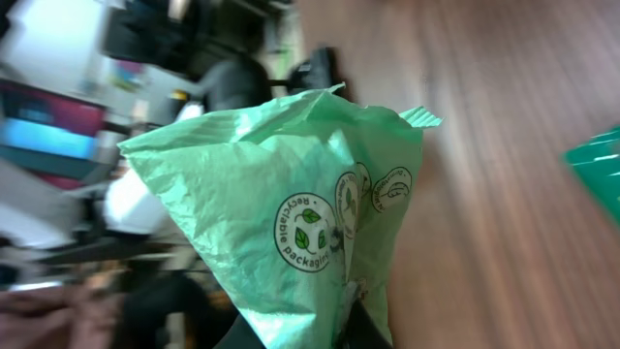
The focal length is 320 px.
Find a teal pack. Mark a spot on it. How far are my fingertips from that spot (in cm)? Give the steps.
Where the fingertips would meet: at (306, 288), depth ≈ 9.5 cm
Teal pack: at (281, 177), depth ≈ 6.8 cm
Forward = object depth − fingertip depth = 6.8 − 9.5 = -2.7 cm
Right of the fingertips ≈ -0.5 cm
Down from the fingertips ≈ -3.4 cm
Total distance = √(forward² + right² + down²) = √((-2.7)² + (-0.5)² + (-3.4)²) = 4.4 cm
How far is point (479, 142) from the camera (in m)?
0.253
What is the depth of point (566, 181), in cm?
20.5
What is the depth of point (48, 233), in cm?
34.5
